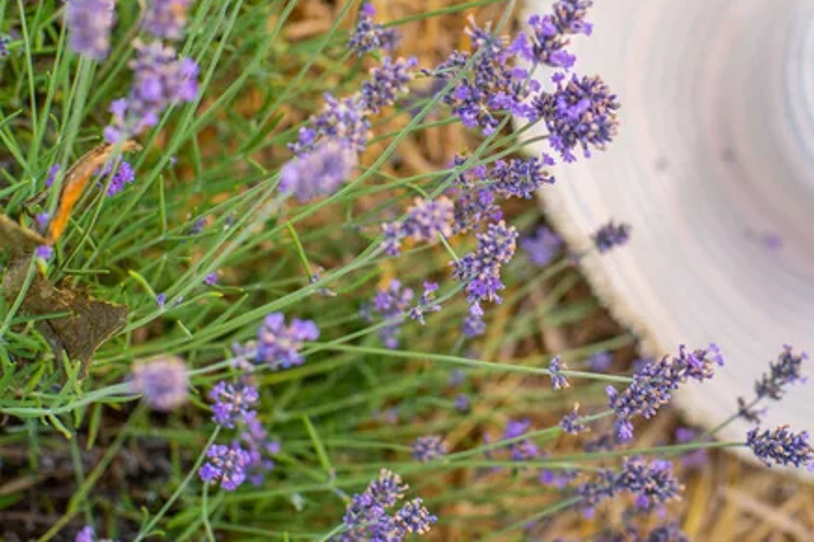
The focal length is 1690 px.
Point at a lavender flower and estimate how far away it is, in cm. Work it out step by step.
Location: (660, 386)
Edges: (615, 414), (716, 347)
Apparent size = √((716 - 615)² + (414 - 347)²) = 121 px
Physical size ≈ 4.6 cm
Depth = focal length × physical size / apparent size = 1690 × 4.6 / 121 = 64.2 cm
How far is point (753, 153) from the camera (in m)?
0.95
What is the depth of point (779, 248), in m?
0.98
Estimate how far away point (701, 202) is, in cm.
98.3
